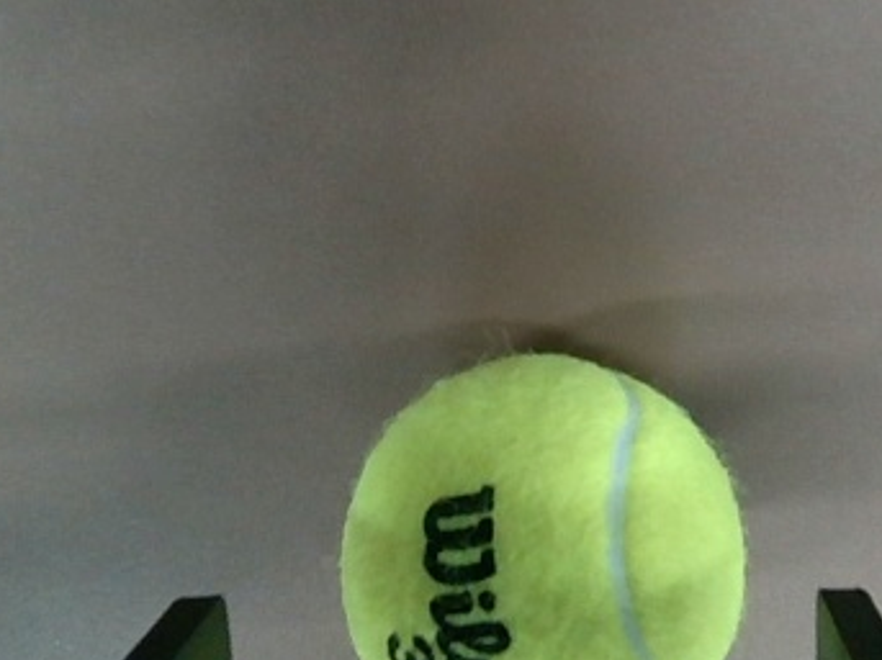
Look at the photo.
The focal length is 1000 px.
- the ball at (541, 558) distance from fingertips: 1.3 inches
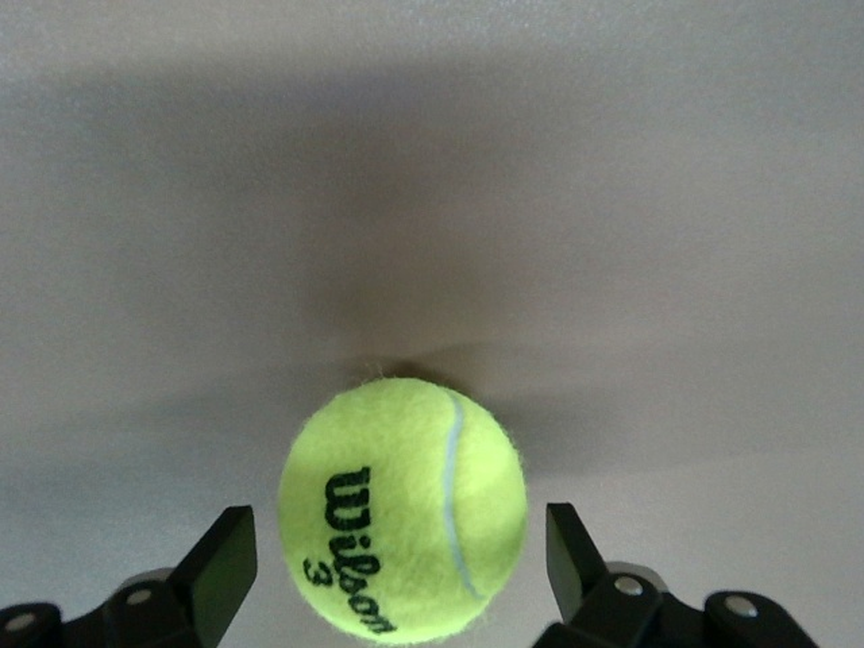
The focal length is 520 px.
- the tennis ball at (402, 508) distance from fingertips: 2.2 inches
